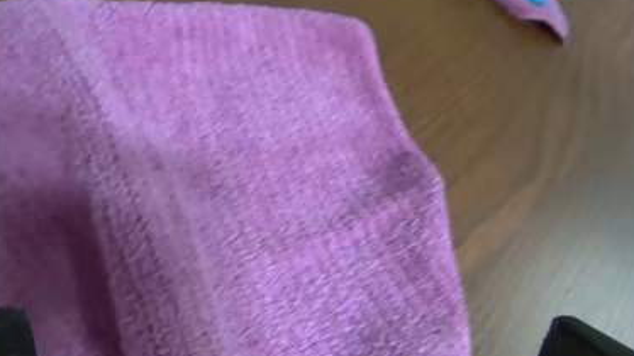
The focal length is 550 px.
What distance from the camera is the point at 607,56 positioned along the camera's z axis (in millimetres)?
527

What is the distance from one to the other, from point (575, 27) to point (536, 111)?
0.160 meters

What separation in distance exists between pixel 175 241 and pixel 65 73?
78 mm

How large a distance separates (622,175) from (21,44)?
1.400 ft

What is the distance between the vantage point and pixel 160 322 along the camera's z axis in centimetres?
18.3

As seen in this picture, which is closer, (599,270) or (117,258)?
(117,258)

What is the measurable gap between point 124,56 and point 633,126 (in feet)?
1.437

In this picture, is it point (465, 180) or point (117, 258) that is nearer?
point (117, 258)

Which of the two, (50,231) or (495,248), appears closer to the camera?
(50,231)

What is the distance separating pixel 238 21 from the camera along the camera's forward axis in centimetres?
28.3

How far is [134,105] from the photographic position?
22.7cm

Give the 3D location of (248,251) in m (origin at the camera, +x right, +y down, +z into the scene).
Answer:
(-0.029, 0.031, 0.234)

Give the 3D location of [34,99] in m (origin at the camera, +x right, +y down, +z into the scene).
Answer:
(-0.105, -0.029, 0.196)

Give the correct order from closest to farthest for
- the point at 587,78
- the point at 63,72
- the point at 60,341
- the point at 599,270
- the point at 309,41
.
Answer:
the point at 60,341, the point at 63,72, the point at 309,41, the point at 599,270, the point at 587,78

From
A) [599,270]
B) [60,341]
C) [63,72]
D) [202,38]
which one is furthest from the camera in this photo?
[599,270]

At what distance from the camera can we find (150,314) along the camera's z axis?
0.597ft

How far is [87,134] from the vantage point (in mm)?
203

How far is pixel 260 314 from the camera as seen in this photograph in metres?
0.223

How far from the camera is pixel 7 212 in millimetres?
177

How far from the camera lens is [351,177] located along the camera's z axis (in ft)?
0.933

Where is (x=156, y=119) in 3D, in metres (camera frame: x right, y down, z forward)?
(-0.070, -0.025, 0.233)

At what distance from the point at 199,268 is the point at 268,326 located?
0.038 metres

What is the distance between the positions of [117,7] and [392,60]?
17.9cm
